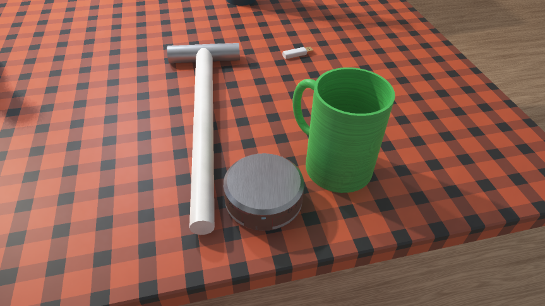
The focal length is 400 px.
Pick the farther one: the hammer at (203, 127) or the mug at (342, 133). the hammer
Determine the distance from the can at (263, 191) to the hammer at (203, 127). Measure in mm. 132 millimetres
How far is the spot at pixel (25, 223) from me, looking through this camera, in mm? 422 millimetres
Which is further into the scene, the plug at (297, 52) or the spot at pixel (341, 171)? the plug at (297, 52)
Tell me how far it is between the mug at (342, 133) and the spot at pixel (33, 106). Measure in mm. 430 millimetres
distance camera the can at (263, 191)
Measure in mm. 412 millimetres
